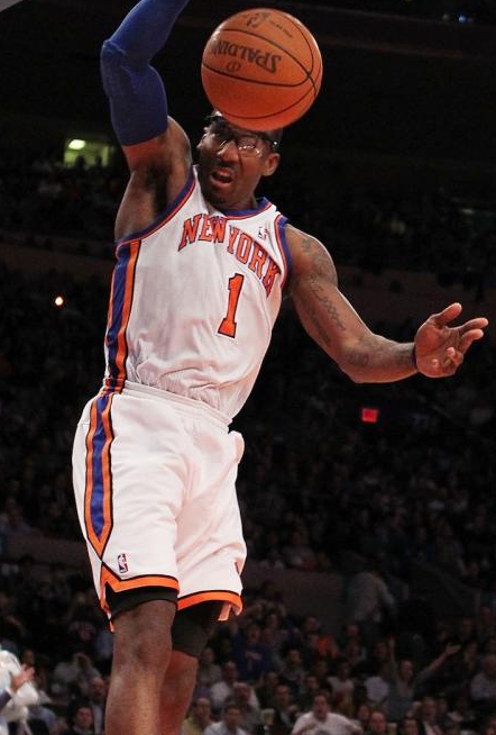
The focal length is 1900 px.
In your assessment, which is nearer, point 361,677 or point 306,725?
point 306,725

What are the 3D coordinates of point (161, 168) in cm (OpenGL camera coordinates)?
(-23, 53, -504)

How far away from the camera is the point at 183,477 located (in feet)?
16.0

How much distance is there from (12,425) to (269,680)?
6.22 meters

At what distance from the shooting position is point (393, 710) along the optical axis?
1978 cm

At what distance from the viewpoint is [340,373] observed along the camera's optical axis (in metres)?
28.1

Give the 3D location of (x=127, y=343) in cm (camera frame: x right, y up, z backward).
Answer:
(-32, 6, -501)

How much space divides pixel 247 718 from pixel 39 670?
6.31 ft

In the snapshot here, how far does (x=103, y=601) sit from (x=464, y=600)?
19948mm

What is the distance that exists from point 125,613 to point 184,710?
1.34ft

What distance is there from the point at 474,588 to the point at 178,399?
66.1ft

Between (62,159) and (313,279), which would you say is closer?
(313,279)

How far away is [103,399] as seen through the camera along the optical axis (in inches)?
196

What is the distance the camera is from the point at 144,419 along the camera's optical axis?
4.90 m

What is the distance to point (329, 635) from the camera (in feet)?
71.8

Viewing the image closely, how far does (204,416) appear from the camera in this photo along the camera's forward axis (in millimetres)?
4962

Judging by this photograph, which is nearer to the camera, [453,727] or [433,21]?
[453,727]

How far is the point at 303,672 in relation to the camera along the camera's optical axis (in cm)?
1947

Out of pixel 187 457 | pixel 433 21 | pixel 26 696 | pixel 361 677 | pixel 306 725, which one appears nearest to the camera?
pixel 187 457

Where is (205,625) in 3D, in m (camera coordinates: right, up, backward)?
(-0.11, -0.68, -4.96)

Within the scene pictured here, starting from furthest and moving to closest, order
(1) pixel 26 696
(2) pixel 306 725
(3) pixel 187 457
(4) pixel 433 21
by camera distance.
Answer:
(4) pixel 433 21 > (2) pixel 306 725 > (1) pixel 26 696 > (3) pixel 187 457

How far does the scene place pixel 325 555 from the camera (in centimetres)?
2400

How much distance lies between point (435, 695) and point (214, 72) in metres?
16.7
